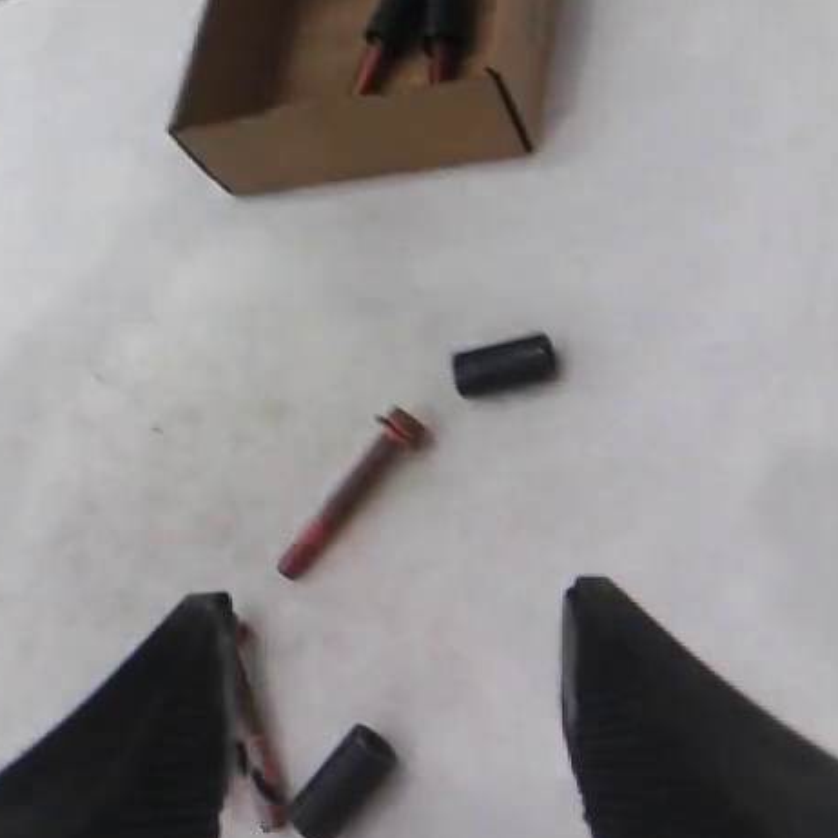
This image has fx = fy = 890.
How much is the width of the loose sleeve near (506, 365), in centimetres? It's about 2 cm across.
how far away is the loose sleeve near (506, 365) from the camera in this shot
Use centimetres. It's 34 cm away.
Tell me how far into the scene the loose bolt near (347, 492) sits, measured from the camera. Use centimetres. Looks like 34 cm.
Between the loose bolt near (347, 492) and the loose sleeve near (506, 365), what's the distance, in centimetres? Roughly 8 cm.
